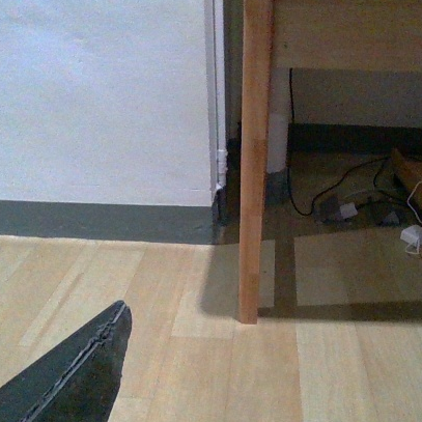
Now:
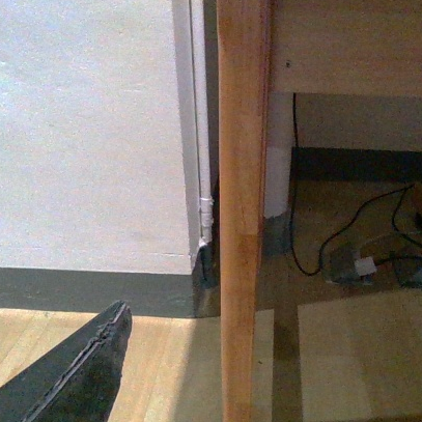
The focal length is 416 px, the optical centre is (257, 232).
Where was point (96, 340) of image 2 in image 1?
on the gripper
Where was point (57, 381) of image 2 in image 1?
on the gripper
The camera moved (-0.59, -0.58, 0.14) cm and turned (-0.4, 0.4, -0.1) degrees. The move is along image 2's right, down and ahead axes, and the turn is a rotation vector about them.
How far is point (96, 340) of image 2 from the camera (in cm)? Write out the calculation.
Same point in image 1: it moves with the camera, so can't triangulate
Depth by eye ≈ 8.3 cm
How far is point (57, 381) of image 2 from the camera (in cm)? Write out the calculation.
Same point in image 1: it moves with the camera, so can't triangulate
Depth by eye ≈ 7.2 cm
